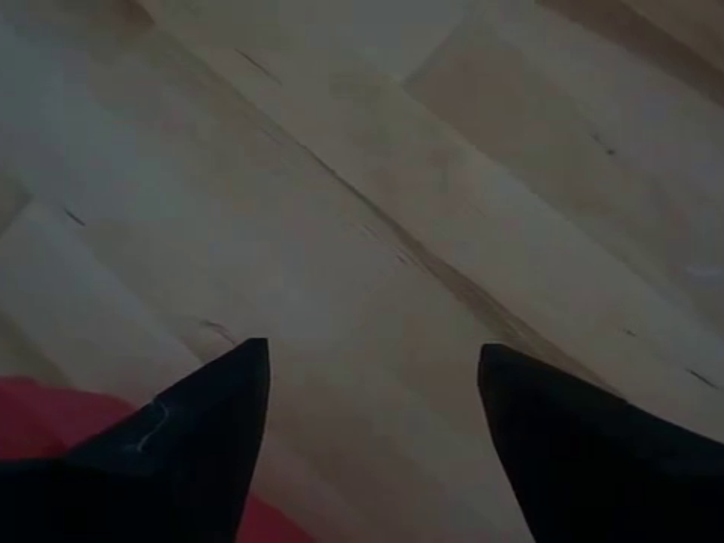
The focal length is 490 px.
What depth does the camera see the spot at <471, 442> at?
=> 185 mm
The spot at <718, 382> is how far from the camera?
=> 189 mm
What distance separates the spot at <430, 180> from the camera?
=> 203 mm
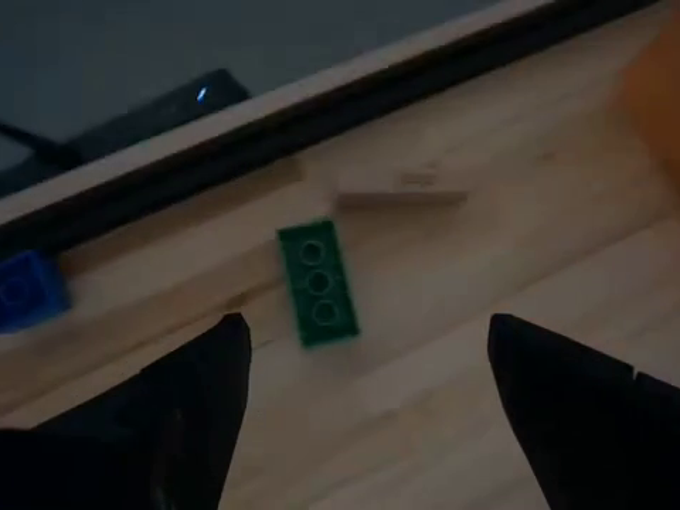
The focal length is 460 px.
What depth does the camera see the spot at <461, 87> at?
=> 293 mm
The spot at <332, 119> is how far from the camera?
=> 266 mm
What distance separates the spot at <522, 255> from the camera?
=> 278 mm
